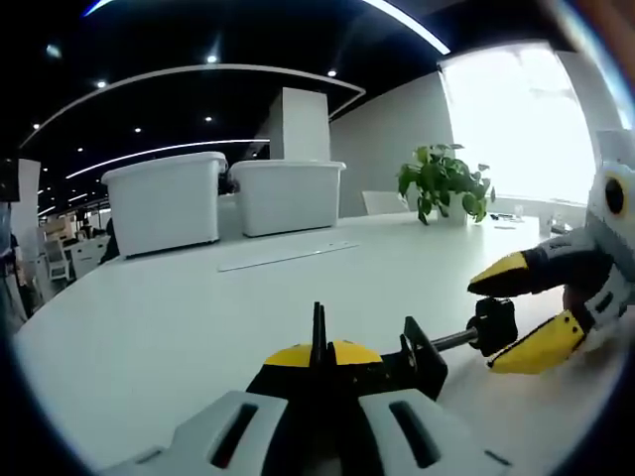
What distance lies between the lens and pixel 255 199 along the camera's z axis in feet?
2.058

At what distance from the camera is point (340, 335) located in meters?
0.151

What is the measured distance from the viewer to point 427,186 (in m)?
0.699

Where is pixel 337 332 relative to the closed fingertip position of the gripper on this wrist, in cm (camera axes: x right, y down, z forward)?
(1.5, 2.2, 3.1)

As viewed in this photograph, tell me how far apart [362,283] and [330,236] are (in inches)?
13.77

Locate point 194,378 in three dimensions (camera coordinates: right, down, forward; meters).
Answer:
(-0.084, 0.090, 0.096)

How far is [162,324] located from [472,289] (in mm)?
268

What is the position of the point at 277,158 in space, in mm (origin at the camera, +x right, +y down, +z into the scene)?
(-681, -1267, 2925)

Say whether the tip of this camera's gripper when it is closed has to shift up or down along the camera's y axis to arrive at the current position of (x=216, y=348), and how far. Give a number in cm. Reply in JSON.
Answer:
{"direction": "down", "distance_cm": 3.2}

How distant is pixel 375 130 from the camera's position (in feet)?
9.945

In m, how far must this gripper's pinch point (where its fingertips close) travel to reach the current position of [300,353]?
0.036

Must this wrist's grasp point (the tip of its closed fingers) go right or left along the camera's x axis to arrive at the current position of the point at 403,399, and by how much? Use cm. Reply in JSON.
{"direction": "right", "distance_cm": 3.0}

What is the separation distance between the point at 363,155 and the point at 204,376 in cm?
377.5

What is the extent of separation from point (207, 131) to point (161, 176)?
4419 millimetres

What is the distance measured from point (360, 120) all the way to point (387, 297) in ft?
12.748

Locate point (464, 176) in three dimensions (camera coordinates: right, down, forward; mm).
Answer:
(517, -241, 603)

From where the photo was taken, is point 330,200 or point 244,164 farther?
point 330,200

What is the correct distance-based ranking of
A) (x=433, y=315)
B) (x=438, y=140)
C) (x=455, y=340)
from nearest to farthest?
(x=455, y=340) < (x=433, y=315) < (x=438, y=140)

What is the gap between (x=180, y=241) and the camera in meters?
0.526

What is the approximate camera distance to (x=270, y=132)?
3119 millimetres

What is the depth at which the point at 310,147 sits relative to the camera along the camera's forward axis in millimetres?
2837

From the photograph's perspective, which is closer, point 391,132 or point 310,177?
point 310,177

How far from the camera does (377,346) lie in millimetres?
133

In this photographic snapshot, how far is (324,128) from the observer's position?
2.922m

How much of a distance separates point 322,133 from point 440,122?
1738mm

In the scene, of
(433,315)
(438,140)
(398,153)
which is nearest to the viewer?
(433,315)
